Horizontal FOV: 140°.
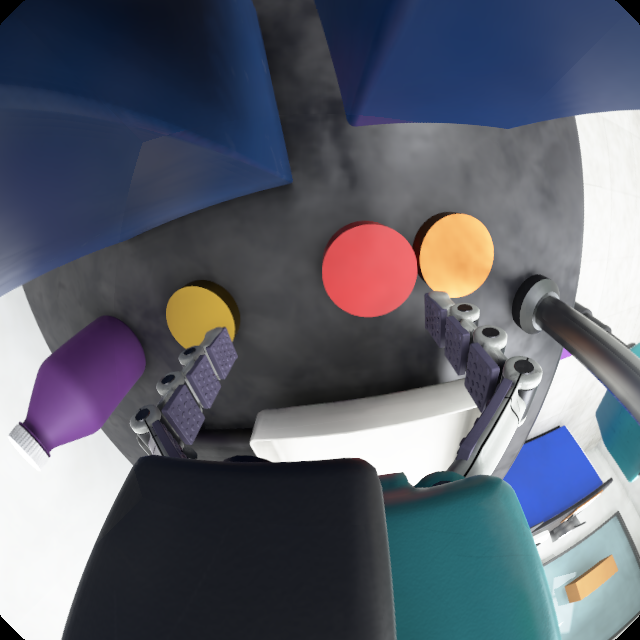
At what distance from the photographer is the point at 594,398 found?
63.68 inches

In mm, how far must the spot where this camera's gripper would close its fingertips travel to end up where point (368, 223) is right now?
82

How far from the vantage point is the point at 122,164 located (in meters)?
0.032

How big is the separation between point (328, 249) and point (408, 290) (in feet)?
0.220

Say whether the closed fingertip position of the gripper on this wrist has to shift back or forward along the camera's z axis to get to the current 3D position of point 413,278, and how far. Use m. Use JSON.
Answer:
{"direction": "forward", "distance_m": 0.035}

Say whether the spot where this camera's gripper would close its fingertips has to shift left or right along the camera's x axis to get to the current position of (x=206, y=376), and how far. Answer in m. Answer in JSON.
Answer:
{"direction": "left", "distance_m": 0.060}

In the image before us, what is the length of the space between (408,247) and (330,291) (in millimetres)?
65

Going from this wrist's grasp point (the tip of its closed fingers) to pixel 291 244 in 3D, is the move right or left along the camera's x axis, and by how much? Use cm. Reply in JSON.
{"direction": "left", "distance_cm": 2.6}

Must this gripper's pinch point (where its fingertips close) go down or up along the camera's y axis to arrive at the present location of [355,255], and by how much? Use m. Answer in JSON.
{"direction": "up", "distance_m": 0.049}

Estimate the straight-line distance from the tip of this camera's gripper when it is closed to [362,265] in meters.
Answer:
0.059

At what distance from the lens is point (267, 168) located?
97 millimetres

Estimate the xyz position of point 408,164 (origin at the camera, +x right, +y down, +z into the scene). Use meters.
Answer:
(0.069, -0.122, 0.173)

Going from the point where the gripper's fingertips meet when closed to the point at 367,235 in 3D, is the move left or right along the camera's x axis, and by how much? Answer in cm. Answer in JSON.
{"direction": "right", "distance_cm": 3.0}

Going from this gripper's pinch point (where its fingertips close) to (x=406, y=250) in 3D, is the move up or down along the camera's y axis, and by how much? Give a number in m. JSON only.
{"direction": "up", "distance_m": 0.053}

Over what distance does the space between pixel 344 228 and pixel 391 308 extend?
0.070 metres

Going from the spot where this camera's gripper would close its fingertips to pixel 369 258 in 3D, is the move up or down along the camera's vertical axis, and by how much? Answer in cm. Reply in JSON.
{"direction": "up", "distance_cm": 4.7}

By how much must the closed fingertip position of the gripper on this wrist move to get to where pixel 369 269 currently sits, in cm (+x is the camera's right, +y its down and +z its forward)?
(3.2, -4.0, 3.3)

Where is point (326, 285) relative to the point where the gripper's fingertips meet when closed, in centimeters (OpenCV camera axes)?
(0.2, -2.9, 3.9)

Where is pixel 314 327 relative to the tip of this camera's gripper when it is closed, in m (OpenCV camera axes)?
(-0.008, 0.003, 0.088)

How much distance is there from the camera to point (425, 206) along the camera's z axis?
0.187 meters
